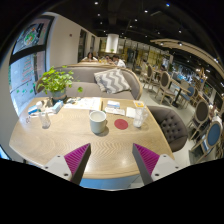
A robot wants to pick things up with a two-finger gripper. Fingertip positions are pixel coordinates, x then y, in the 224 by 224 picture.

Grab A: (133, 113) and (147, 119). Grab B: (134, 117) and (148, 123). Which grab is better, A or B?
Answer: A

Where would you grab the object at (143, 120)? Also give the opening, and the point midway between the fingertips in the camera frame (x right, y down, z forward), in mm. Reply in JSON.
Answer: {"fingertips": [[134, 112], [147, 118]], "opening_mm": 90, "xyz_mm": [174, 23, 515]}

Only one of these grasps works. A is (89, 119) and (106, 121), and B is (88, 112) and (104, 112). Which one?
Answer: A

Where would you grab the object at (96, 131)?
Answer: [[89, 119], [106, 120]]

